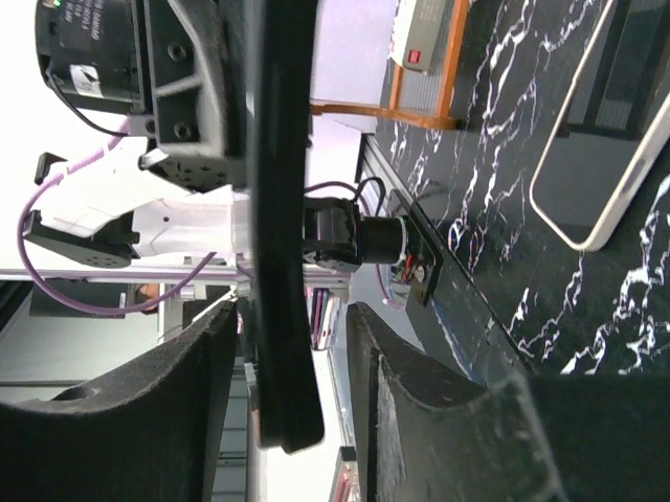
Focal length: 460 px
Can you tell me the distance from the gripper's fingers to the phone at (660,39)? 229 millimetres, roughly.
